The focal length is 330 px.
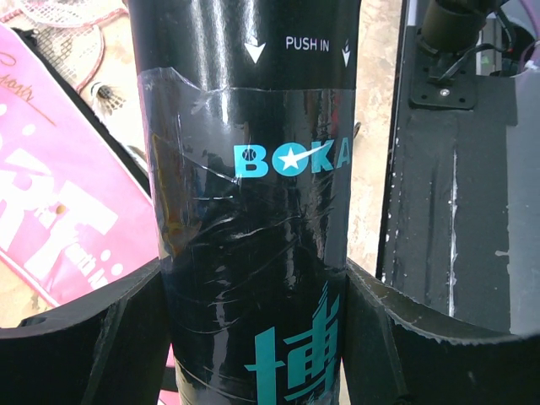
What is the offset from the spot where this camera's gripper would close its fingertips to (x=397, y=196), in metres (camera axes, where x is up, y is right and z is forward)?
(0.034, 0.136, 0.194)

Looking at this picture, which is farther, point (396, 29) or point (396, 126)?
point (396, 29)

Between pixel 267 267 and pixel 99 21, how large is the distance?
57.1 cm

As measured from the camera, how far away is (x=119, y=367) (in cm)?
8.5

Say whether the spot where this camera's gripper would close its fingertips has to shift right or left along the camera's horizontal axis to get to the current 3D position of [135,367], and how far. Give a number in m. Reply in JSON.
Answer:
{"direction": "left", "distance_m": 0.033}

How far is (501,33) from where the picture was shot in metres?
0.397

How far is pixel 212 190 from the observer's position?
8.1cm

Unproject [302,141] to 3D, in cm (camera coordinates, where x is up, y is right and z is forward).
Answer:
(1.6, 0.7, 8.0)

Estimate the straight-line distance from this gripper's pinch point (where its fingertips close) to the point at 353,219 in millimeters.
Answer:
215

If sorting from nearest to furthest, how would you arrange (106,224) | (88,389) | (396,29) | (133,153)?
(88,389) → (106,224) → (133,153) → (396,29)

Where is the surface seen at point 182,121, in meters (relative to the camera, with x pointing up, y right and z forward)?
(0.020, -0.022, 0.079)

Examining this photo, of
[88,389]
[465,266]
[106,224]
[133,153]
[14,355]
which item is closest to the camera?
[14,355]

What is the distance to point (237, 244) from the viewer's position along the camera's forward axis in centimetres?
8.4

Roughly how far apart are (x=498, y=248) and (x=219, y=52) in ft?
1.086

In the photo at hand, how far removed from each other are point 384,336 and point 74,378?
6.9 centimetres

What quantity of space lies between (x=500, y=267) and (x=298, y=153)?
30.7 centimetres

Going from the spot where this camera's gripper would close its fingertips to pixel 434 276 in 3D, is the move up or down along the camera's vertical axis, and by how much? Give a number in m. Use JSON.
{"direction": "down", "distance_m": 0.042}

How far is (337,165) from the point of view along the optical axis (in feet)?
0.289

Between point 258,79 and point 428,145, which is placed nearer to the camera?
point 258,79

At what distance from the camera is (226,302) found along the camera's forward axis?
0.088m

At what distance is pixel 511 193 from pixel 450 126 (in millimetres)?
93

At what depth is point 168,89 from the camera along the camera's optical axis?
3.12 inches

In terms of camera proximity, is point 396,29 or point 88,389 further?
point 396,29

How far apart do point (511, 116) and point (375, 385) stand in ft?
1.254

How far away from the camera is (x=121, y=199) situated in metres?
0.363

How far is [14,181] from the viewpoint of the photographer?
38.4 centimetres

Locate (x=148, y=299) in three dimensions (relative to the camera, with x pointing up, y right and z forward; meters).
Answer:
(-0.030, -0.040, 0.104)
